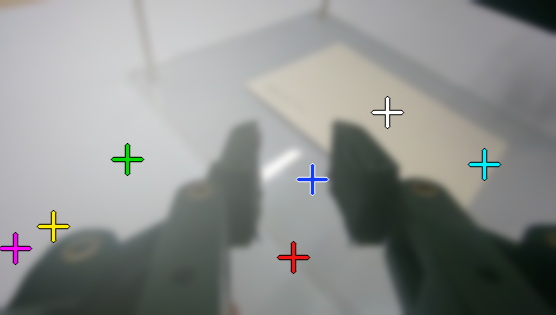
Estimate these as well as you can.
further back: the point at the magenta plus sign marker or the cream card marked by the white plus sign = The cream card marked by the white plus sign
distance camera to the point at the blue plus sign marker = 187 mm
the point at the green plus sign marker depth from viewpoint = 178 mm
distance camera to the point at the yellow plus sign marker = 145 mm
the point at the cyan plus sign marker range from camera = 218 mm
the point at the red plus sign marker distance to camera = 151 mm
